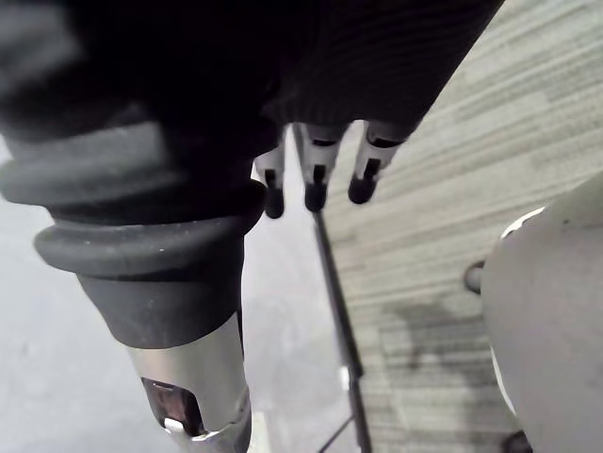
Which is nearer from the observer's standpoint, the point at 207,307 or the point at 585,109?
the point at 207,307

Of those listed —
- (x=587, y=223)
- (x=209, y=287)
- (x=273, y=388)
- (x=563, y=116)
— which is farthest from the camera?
(x=563, y=116)

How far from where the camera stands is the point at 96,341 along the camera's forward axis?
9.87 inches

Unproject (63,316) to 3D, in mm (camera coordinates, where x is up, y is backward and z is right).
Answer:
(-66, -235, -191)

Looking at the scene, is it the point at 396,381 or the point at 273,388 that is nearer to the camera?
the point at 273,388

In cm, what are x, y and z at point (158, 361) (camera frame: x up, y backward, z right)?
(-2.8, -6.3, -3.0)

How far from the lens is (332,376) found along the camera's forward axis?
22.56 inches

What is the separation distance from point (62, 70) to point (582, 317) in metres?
0.18

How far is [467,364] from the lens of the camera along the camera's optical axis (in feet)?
1.80

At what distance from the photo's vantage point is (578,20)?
493mm

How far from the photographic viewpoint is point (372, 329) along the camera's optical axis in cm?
64.5

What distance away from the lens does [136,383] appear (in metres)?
0.27

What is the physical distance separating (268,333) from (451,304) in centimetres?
37.3

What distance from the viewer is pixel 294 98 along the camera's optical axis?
0.233 ft

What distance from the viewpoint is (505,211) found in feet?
1.75

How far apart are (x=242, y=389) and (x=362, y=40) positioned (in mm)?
91

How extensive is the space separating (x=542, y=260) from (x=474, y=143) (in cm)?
51.6

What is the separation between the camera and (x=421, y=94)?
0.254 feet

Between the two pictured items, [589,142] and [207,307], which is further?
[589,142]

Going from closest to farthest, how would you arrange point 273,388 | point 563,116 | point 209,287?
point 209,287 → point 273,388 → point 563,116

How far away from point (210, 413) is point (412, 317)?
609 mm

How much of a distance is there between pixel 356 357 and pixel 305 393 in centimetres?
21.3

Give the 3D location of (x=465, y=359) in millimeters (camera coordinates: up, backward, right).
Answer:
(-235, -550, 329)
